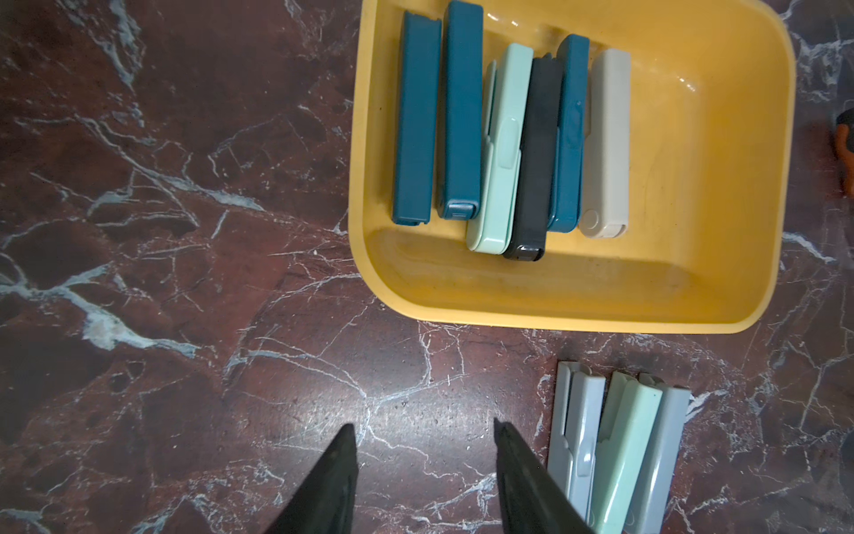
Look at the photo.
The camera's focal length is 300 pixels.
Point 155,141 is 0 millimetres above the work surface.
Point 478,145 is 37 millimetres above the work surface.
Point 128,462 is 0 millimetres above the work surface.
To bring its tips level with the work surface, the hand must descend 151 millimetres.
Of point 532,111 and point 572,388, point 572,388 is lower.
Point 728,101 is 34 millimetres above the work surface.
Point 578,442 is 34 millimetres above the work surface.
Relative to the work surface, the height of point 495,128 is 38 millimetres.
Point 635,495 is 27 millimetres above the work surface.
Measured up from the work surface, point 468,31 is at 38 millimetres.
